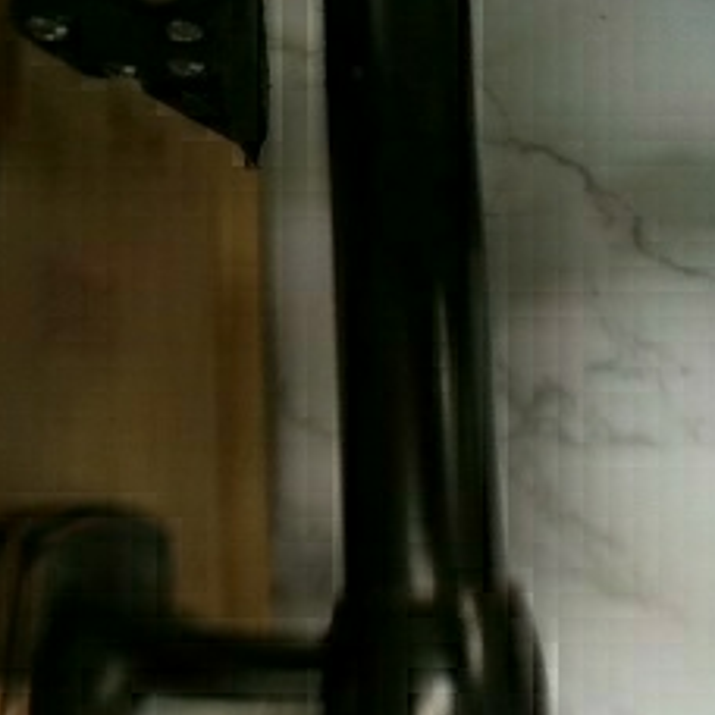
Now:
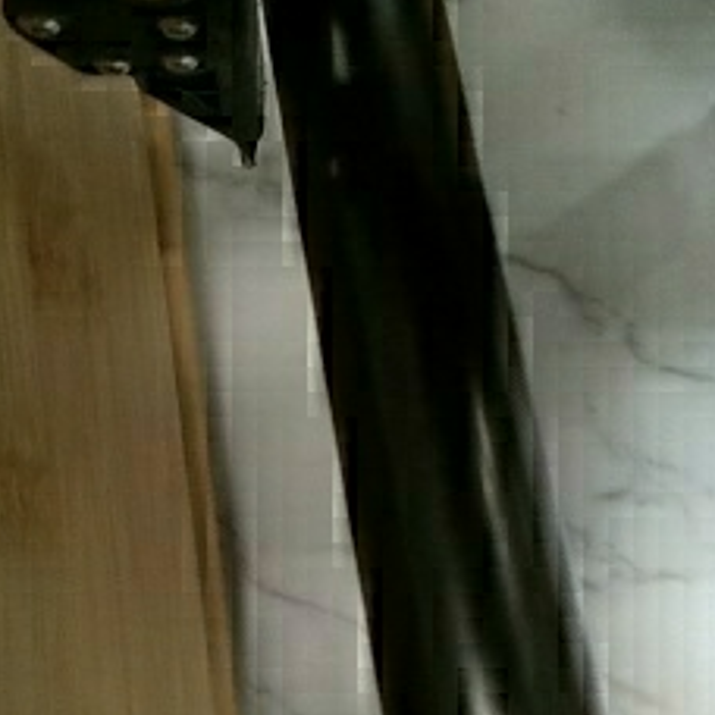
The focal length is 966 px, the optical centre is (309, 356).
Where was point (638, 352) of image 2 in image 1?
[641, 244]
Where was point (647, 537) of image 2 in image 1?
[625, 404]
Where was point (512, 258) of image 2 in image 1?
[541, 151]
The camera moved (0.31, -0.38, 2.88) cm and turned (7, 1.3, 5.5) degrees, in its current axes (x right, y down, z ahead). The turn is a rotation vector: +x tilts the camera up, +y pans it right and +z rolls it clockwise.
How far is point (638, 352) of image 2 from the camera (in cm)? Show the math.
In image 1: (641, 244)
Lens distortion: small
Corrected for the turn = (641, 244) rotated by (-7, -1.3, -5.5) degrees = (608, 333)
Parallax in x = 608 - 638 = -30 px
Pixels from centre = 608 - 309 = 299 px
Depth = (focal length * move right - pixels from centre * move ahead) / parallax = (966 * 0.31 - 299 * 2.88) / (-30) = (299.46 - 861.12) / (-30) = -561.66 / (-30) = 18.7 cm
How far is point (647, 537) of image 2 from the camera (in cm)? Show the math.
In image 1: (625, 404)
Lens distortion: small
Corrected for the turn = (625, 404) rotated by (-7, -1.3, -5.5) degrees = (613, 493)
Parallax in y = 493 - 537 = -44 px
Pixels from centre = 493 - 356 = 137 px
Depth = (focal length * move down - pixels from centre * move ahead) / parallax = (966 * (-0.38) - 137 * 2.88) / (-44) = (-367.08 - 394.56) / (-44) = -761.64 / (-44) = 17.3 cm
